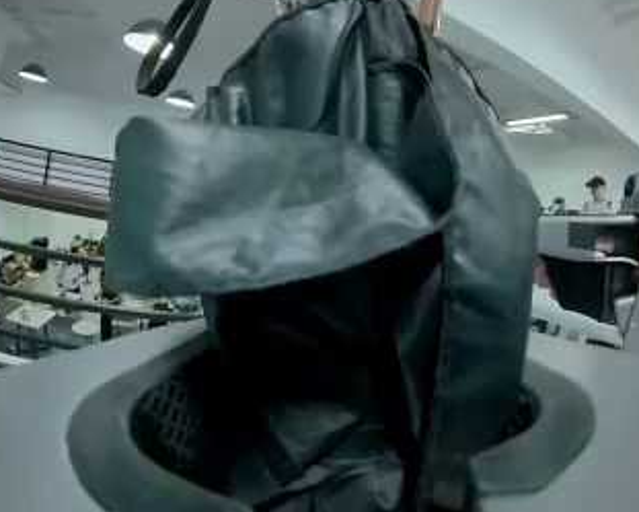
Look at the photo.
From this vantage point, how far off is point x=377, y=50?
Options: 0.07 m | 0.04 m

0.07 m

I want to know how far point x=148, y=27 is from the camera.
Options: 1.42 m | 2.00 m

2.00 m

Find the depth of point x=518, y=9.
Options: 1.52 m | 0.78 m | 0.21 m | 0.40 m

1.52 m

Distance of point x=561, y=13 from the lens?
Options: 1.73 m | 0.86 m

1.73 m

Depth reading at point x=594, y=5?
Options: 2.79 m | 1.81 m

1.81 m

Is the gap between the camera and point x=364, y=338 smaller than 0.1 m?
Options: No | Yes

Yes

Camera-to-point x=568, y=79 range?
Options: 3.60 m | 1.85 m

1.85 m

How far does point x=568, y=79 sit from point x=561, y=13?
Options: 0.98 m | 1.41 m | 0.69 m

0.69 m

